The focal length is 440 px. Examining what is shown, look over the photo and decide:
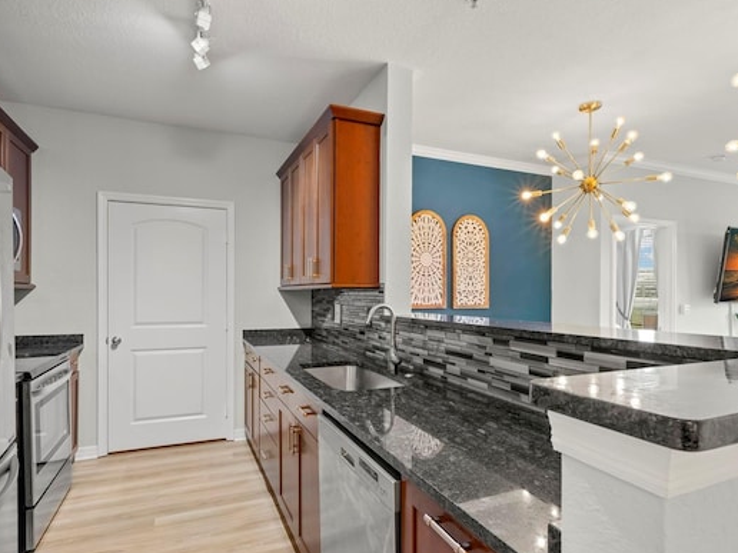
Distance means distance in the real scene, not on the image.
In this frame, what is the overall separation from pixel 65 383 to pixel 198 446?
1.27 meters

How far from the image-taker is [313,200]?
2961 mm

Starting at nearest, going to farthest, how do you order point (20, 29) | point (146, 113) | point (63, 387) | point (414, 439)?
point (414, 439), point (20, 29), point (63, 387), point (146, 113)

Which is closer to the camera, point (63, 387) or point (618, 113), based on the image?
point (63, 387)

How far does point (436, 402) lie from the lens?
70.7 inches

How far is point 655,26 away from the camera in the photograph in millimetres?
2435

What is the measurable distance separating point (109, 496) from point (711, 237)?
6750 millimetres

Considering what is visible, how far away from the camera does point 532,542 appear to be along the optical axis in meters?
0.78

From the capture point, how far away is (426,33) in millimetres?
2398

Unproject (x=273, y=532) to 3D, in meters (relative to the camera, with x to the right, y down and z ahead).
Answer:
(-0.53, 1.41, 2.36)

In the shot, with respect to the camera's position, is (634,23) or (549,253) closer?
(634,23)

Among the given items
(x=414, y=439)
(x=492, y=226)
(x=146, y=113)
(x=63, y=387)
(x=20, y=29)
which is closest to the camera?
(x=414, y=439)

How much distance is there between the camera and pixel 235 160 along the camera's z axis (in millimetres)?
3841

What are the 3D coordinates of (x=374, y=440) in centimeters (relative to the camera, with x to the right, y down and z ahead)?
(1, 49, 129)

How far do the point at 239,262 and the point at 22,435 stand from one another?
2069mm

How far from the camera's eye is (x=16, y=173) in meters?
2.90

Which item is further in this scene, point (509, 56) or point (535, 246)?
point (535, 246)

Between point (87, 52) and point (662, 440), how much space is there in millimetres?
3161

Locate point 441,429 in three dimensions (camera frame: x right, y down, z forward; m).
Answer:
(0.23, 0.50, 1.43)

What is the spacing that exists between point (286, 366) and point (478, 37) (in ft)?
6.92

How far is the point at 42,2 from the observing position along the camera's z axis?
2037mm

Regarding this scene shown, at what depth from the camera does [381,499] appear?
4.01 ft

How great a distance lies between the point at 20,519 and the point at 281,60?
2858mm
